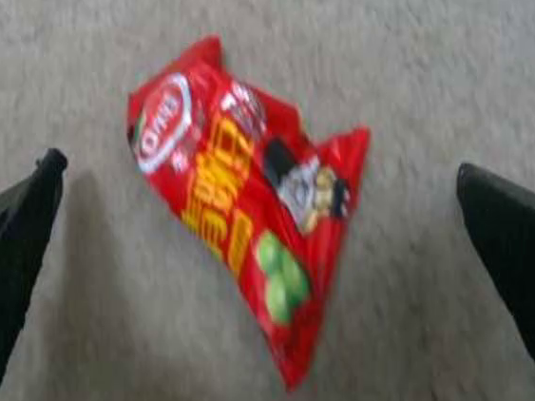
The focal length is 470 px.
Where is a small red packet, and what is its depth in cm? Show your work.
Location: (251, 225)
Opposite edges: (205, 242), (368, 131)
Size in the image = sqrt((368 - 205)^2 + (242 - 131)^2) = 197 px
True size ≈ 4.8 cm
Distance = focal length * true size / size in the image = 470 * 4.8 / 197 = 11.5 cm
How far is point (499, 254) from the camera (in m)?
0.11
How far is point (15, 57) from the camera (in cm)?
14.0
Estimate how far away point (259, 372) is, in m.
0.12
